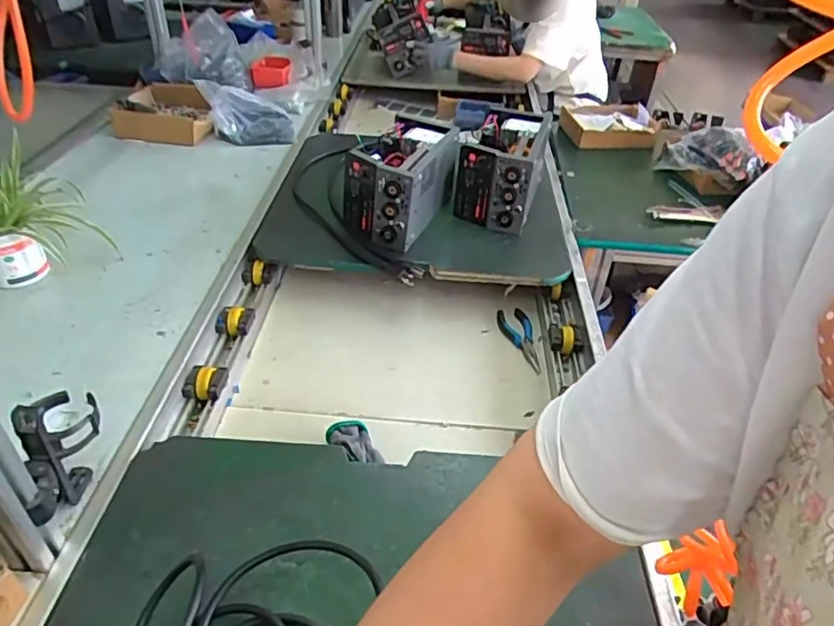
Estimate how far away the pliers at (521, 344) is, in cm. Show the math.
Edges: (496, 318), (540, 371)
True span across the line of sight ~ 12.1 cm
Span in pixels = sqrt((540 - 496)**2 + (371 - 318)**2) = 69 px
Focal length ~ 600 px
Distance from the camera = focal length * true span / span in pixels = 600 * 12.1 / 69 = 105.2 cm
